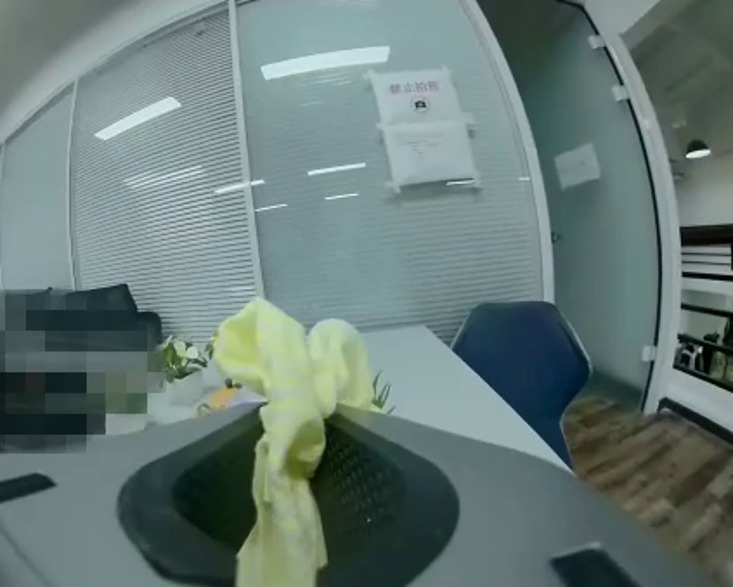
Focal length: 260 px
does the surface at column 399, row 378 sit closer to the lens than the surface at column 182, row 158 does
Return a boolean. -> true
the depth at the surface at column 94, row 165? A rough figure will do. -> 77 cm
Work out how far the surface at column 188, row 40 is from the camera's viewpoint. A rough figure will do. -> 75 cm
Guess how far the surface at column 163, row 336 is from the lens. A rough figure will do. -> 92 cm
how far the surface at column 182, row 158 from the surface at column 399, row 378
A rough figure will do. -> 116 cm
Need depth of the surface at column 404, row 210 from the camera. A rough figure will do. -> 95 cm
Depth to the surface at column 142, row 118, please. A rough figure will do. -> 78 cm
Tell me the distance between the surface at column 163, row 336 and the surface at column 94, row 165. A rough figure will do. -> 102 cm
